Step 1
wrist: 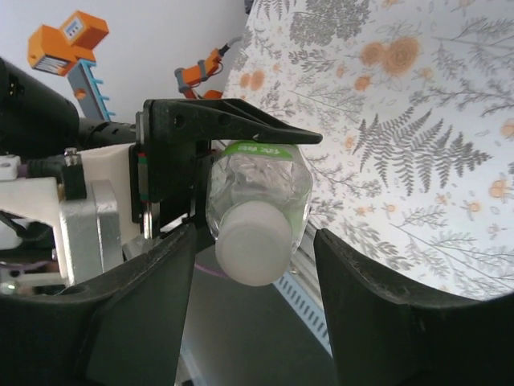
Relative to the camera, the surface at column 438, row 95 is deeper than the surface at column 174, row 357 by 23.9cm.
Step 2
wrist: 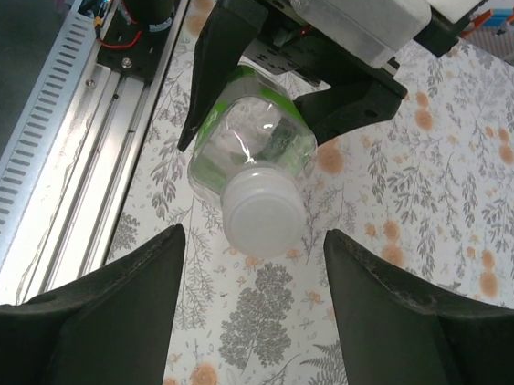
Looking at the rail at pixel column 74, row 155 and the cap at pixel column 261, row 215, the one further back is the rail.
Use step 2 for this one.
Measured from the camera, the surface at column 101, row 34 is 44.7cm away.
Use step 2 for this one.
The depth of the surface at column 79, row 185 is 40.1cm.
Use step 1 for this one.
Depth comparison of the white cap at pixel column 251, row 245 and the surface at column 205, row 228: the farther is the surface at column 205, row 228.
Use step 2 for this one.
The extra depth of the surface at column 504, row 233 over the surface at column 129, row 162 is 19.9cm.
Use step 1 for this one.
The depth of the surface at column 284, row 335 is 51.5cm.
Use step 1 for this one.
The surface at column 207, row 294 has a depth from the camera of 70.3cm.
